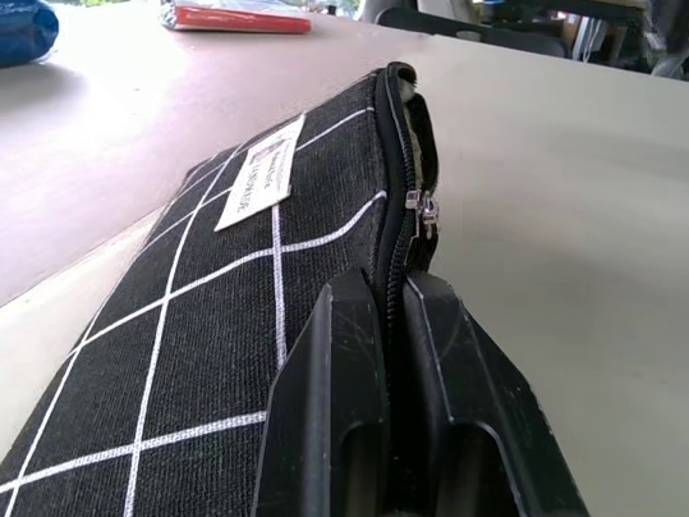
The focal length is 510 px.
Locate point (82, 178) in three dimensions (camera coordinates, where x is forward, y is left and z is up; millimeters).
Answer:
(269, 142, 43)

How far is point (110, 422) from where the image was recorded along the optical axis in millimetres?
113

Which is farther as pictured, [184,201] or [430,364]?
[184,201]

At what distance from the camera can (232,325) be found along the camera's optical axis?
116mm

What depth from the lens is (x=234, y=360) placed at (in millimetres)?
108

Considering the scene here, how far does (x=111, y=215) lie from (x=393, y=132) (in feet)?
0.554

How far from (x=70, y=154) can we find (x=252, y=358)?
9.76 inches

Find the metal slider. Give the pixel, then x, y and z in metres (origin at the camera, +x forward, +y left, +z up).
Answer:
(423, 210), at (0.109, -0.017, 0.010)

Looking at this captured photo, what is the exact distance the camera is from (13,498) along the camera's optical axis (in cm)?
11.0

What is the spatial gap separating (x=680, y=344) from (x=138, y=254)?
0.220 metres

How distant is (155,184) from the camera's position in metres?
0.271

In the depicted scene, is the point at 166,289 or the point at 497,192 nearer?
the point at 166,289

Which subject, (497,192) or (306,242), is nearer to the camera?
(306,242)

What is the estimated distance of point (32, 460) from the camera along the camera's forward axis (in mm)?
119

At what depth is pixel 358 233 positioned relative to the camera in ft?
0.370

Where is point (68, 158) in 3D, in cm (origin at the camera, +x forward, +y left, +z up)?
(28.7, 15.9, 5.8)

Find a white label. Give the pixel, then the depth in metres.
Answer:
(261, 188), 0.158 metres

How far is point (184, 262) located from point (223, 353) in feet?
0.167

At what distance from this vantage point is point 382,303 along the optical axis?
0.093 meters
